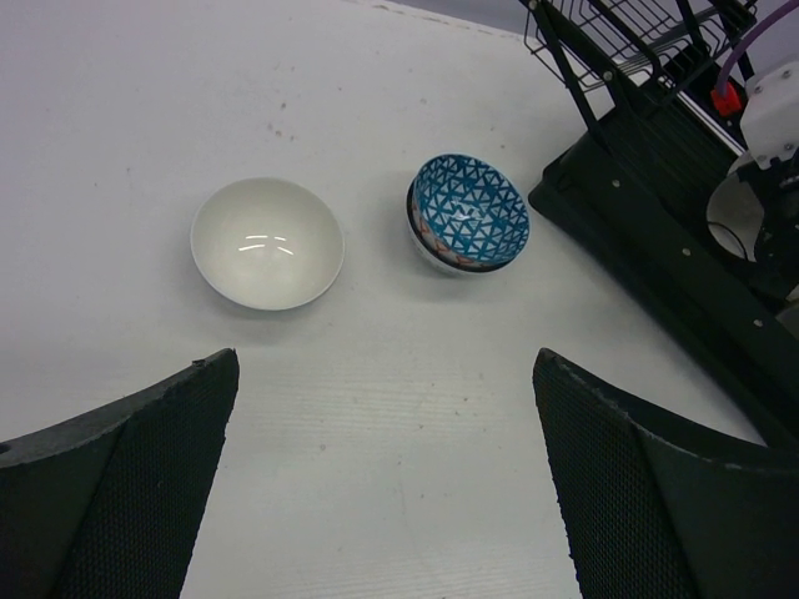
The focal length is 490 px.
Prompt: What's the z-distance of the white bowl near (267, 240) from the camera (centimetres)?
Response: It's roughly 44.2 centimetres from the lens.

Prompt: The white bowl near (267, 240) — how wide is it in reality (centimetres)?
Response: I'd estimate 11.9 centimetres.

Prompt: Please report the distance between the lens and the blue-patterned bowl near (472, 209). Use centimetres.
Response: Close to 49.3 centimetres.

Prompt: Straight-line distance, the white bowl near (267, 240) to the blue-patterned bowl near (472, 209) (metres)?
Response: Straight line: 0.203 metres.

